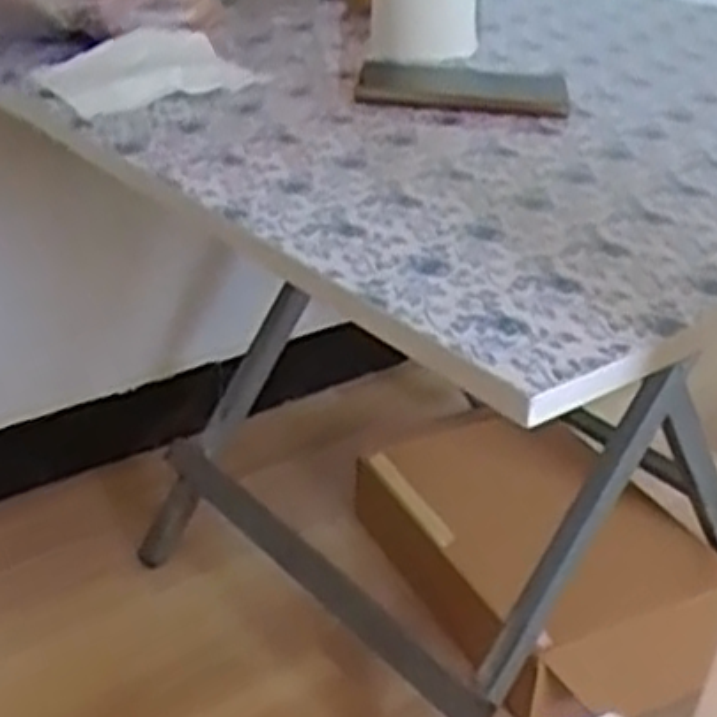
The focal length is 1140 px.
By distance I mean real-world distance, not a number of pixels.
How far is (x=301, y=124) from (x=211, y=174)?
0.396 ft

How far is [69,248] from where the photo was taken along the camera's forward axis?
1.092m

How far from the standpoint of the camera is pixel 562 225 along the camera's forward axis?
2.236ft

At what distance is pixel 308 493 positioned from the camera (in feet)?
5.287

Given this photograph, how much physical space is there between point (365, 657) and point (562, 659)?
25.8 cm

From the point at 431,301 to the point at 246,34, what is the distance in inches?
20.37

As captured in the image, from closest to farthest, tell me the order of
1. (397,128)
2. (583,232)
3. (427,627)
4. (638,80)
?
(583,232)
(397,128)
(638,80)
(427,627)

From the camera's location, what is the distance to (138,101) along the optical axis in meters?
0.847

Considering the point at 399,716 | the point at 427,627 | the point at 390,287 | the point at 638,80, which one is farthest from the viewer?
the point at 427,627

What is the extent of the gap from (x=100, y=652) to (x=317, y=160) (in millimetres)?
625

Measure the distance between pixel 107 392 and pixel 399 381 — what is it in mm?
440

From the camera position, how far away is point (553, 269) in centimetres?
62.3

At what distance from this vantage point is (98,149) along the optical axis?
760 mm

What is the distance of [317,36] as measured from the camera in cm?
105.2

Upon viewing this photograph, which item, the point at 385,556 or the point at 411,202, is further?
the point at 385,556

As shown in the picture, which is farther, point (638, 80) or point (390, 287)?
point (638, 80)

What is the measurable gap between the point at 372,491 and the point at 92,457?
1.190 feet

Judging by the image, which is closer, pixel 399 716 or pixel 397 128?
pixel 397 128

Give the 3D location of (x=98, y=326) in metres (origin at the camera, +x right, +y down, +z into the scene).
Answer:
(-0.286, -0.035, 1.249)

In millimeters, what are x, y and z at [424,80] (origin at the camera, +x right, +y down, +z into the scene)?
(52, -222, 909)

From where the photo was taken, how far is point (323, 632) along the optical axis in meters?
1.266

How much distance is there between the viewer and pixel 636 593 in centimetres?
115.5

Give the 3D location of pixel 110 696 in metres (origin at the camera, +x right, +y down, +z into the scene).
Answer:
(-0.237, 0.323, 1.099)
